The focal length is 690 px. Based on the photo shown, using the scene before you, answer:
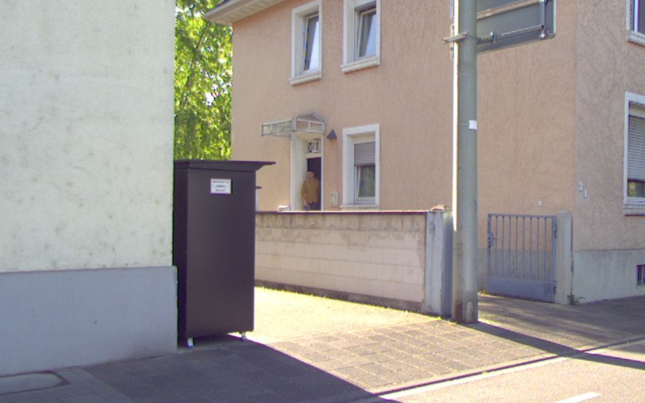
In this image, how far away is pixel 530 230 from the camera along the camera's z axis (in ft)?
41.8

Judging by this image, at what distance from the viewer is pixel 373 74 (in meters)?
16.2

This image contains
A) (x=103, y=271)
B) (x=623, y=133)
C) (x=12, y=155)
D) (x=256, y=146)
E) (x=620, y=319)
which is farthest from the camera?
(x=256, y=146)

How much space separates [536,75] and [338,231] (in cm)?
466

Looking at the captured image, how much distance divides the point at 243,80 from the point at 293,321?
504 inches

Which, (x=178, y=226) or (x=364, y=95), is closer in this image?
(x=178, y=226)

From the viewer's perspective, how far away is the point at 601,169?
12523 mm

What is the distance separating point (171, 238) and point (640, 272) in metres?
9.89

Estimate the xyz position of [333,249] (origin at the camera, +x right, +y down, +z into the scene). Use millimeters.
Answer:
(190, 784, 11808)

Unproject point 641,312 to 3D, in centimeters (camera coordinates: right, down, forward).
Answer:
(520, 173, 1109)

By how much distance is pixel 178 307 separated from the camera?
746 cm

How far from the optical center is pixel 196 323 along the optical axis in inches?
293

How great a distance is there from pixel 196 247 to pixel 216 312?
74cm

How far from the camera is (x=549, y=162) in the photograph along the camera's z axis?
12.4 metres

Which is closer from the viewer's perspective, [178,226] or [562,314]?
[178,226]

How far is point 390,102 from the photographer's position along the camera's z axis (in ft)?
51.5

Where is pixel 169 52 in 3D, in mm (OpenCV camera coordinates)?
(-1582, -1488, 7295)

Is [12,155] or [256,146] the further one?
[256,146]

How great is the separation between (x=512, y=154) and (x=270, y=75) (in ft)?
28.2

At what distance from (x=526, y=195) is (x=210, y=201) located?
23.9 ft

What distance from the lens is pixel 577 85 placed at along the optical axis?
12.0 meters

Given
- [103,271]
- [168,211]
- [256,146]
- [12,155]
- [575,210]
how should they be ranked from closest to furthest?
1. [12,155]
2. [103,271]
3. [168,211]
4. [575,210]
5. [256,146]

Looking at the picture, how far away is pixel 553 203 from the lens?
487 inches
